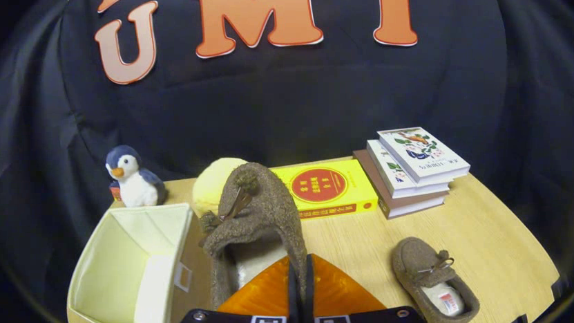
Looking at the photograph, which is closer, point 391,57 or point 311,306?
point 311,306

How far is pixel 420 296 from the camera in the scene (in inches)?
8.92

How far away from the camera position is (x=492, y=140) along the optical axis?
66.9cm

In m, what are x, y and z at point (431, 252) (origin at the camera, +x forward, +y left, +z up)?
(0.284, -0.230, -0.169)

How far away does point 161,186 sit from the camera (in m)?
0.592

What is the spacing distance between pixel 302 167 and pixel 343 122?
0.222 m

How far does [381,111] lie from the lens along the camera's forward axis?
0.666 metres

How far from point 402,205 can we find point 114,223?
59.1 centimetres

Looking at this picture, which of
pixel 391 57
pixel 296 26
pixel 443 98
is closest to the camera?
pixel 296 26

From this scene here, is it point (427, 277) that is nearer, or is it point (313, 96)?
point (427, 277)

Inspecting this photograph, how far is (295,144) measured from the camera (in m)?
0.722

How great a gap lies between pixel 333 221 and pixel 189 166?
0.571 metres

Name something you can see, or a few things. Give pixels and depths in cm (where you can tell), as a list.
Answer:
- light wooden table [496, 251]
- yellow box [329, 189]: 51.2 cm
- toy penguin [133, 178]: 51.1 cm
- brown shoe [433, 282]: 22.5 cm
- open cream storage box [119, 265]

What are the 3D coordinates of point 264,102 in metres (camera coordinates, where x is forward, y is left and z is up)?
(0.646, 0.069, 0.198)

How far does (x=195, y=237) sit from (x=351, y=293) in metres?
0.280

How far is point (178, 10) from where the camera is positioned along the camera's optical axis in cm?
45.9

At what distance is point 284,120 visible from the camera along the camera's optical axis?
0.677 meters

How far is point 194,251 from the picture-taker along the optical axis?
288mm
